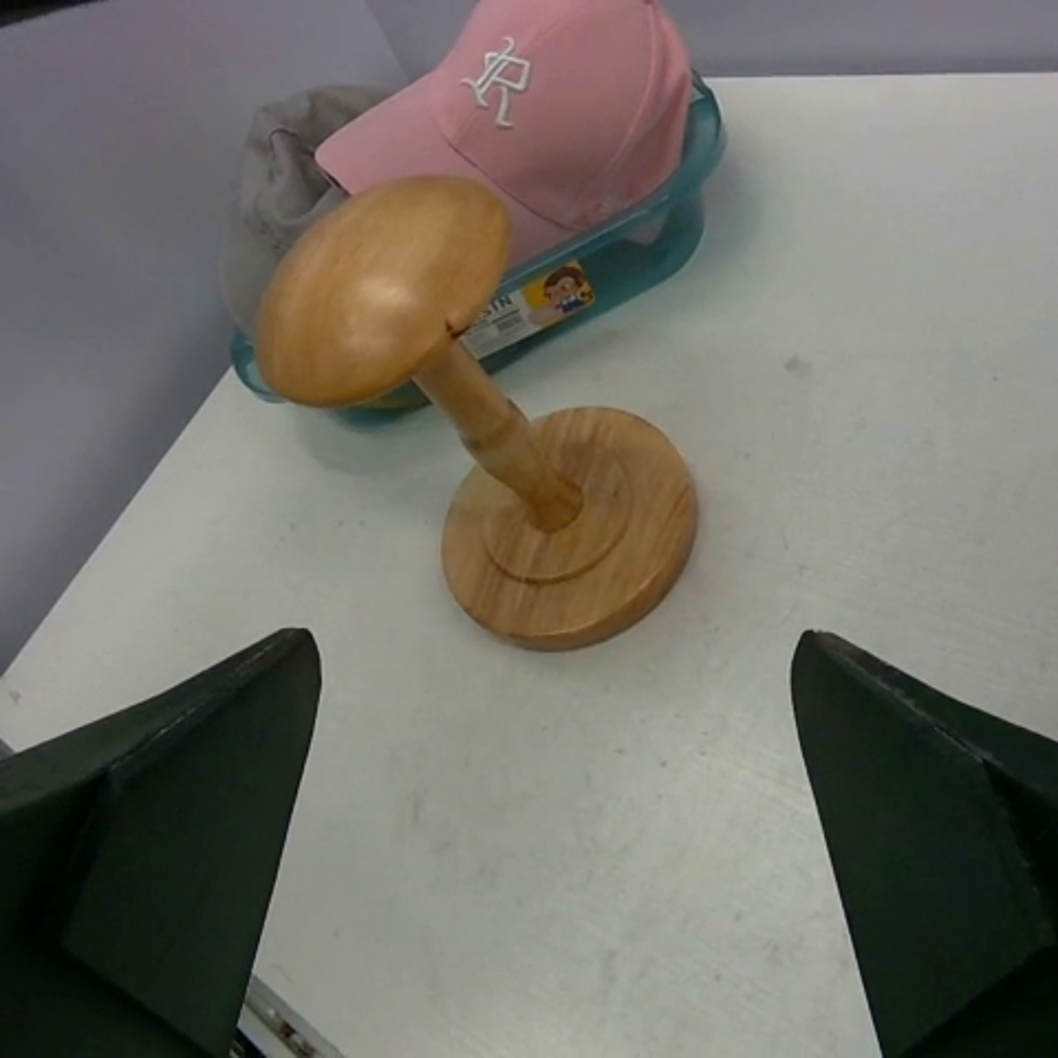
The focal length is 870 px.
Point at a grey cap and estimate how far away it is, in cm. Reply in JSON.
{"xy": [283, 192], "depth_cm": 52.2}
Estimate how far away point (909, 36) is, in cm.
58.4
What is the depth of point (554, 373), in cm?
59.5
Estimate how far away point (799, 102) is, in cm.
63.3
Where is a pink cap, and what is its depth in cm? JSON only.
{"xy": [552, 104], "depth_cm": 51.1}
